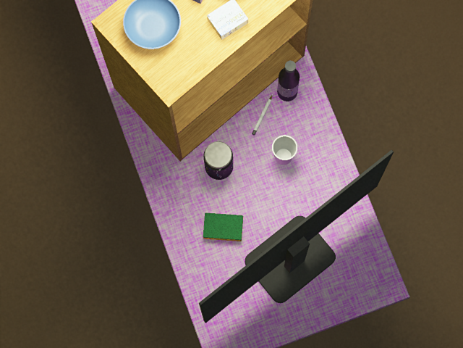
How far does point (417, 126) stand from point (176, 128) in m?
1.46

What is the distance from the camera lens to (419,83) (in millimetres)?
4308

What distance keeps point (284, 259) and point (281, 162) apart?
305 millimetres

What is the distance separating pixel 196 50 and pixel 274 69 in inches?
22.82

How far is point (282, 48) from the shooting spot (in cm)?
345.3

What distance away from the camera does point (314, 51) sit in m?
4.34

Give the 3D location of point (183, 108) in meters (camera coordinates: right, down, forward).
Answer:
(-0.129, -0.176, 3.138)

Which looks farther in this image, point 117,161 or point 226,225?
point 117,161

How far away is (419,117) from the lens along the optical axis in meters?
4.28

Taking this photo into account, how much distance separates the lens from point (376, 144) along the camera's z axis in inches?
167.46

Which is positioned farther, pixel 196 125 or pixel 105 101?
pixel 105 101

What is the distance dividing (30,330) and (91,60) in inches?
40.00

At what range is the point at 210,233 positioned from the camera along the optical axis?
10.842 ft

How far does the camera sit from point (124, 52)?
289.9cm

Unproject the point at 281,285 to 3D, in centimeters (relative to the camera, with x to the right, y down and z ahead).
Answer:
(13.9, 31.2, 328.5)

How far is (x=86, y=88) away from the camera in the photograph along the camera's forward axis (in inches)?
169.93

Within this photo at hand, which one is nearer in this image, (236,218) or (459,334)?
(236,218)
